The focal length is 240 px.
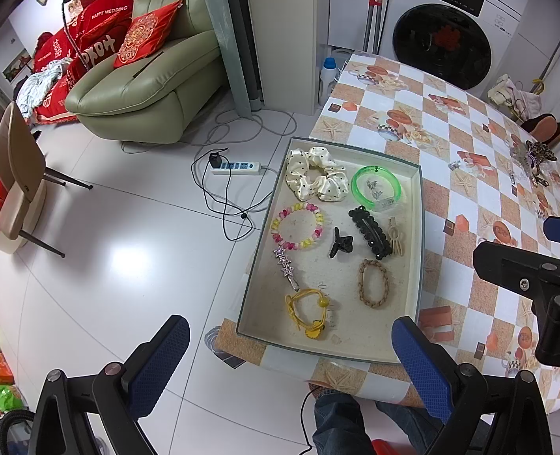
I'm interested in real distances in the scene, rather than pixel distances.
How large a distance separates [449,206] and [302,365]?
1.111 feet

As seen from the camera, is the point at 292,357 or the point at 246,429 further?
the point at 246,429

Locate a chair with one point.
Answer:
[19,174]

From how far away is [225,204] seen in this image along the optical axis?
1.014m

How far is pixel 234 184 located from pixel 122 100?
25.53 inches

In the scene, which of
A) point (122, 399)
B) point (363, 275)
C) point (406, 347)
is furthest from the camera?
point (363, 275)

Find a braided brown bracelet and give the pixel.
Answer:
(372,282)

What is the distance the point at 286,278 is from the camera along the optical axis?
30.5 centimetres

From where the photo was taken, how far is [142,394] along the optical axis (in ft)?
0.198

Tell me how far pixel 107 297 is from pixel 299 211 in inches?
41.69

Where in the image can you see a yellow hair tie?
(307, 307)

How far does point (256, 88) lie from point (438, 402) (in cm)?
127.9

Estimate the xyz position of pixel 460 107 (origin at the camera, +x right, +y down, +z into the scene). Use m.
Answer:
(0.442, -0.315, 0.427)

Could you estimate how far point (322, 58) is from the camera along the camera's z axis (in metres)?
0.947

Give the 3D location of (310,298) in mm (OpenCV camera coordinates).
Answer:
(38, 88, 293)

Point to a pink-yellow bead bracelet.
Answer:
(296, 225)

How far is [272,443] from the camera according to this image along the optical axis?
2.067 feet

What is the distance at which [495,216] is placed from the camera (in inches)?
12.61

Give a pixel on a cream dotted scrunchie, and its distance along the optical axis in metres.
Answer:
[317,174], 0.351 metres

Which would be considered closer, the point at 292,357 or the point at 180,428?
the point at 292,357

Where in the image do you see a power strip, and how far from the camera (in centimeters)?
(235, 168), 105.4 centimeters

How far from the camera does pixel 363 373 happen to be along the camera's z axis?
0.252 m

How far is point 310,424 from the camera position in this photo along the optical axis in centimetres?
65.3
